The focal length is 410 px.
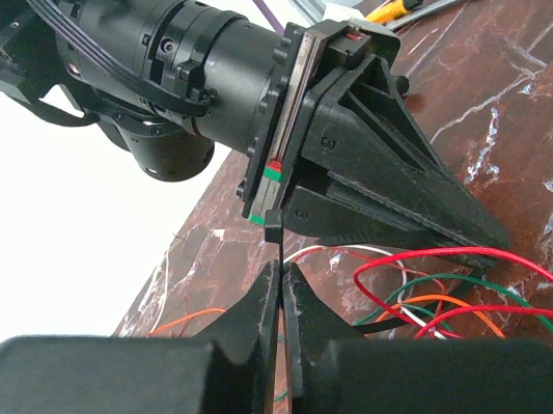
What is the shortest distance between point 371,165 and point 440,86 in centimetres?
19.4

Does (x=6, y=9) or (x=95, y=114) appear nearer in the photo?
(x=6, y=9)

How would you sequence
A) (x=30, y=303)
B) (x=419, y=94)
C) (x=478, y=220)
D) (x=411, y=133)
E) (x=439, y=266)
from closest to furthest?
(x=478, y=220) < (x=411, y=133) < (x=439, y=266) < (x=419, y=94) < (x=30, y=303)

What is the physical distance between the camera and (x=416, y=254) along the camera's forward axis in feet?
0.488

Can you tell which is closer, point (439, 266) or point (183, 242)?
point (439, 266)

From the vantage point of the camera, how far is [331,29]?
0.168 m

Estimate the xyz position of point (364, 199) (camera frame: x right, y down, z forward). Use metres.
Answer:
(0.033, -0.003, 0.151)

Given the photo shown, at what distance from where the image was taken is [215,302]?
1.268ft

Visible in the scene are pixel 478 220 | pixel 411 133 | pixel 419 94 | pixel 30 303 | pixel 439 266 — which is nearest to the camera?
pixel 478 220

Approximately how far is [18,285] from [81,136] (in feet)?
0.727

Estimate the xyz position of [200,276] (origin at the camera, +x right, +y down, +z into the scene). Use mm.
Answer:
(-84, 77, 450)

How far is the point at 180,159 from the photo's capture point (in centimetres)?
24.7

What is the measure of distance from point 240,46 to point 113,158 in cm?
47.3

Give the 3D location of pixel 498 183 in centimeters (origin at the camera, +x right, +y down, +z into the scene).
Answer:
(11.4, -1.2, 20.6)

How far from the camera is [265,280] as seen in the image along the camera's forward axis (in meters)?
0.124

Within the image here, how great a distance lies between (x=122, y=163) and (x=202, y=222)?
0.516ft

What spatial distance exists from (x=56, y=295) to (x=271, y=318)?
0.582m

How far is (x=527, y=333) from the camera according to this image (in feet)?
0.507

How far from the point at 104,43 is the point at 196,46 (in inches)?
1.65

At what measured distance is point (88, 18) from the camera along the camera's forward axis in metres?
0.177

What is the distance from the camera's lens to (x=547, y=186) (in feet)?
0.602

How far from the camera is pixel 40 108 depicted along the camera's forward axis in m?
0.209

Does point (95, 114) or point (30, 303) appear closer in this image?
point (95, 114)
